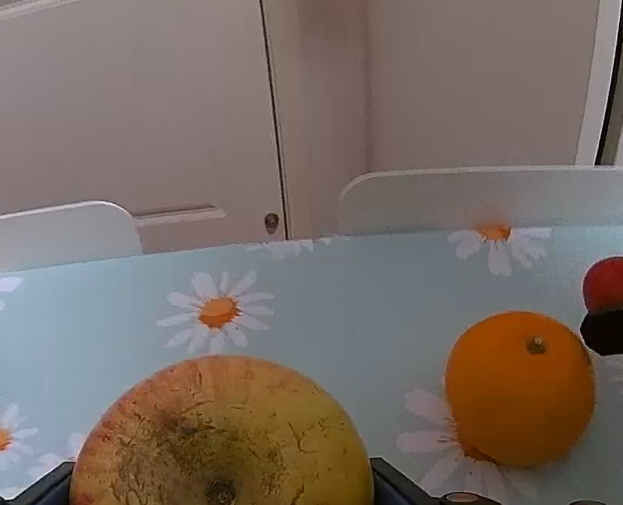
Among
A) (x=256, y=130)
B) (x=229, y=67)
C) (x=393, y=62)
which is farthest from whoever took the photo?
(x=256, y=130)

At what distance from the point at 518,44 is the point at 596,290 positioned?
12.41 inches

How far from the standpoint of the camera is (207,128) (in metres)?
1.191

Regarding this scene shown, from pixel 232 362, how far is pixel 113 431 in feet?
0.099

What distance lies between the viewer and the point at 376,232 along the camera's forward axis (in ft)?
1.002

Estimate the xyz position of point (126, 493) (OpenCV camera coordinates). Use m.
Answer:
(-0.036, 0.047, 0.103)

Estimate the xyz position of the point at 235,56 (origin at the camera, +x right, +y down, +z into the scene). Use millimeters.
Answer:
(-137, -389, 1101)

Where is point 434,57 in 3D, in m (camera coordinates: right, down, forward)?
(0.158, -0.246, 0.694)

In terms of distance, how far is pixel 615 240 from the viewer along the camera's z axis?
1.001 ft

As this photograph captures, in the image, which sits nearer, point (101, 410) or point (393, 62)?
point (101, 410)

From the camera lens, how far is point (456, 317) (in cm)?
26.3

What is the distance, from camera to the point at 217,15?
1.042 metres

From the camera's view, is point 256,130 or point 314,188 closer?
point 256,130

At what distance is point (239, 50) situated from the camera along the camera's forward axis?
109.1cm

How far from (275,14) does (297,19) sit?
41 mm

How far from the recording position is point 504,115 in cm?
50.6

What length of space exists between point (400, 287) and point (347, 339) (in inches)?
1.66

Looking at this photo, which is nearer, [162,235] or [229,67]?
[229,67]

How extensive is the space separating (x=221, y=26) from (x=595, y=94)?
2.806 feet

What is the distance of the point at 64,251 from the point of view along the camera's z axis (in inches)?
11.55

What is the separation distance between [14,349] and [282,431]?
0.197 meters

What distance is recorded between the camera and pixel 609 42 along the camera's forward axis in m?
0.326

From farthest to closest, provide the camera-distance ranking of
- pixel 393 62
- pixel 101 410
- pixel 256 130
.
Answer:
1. pixel 256 130
2. pixel 393 62
3. pixel 101 410
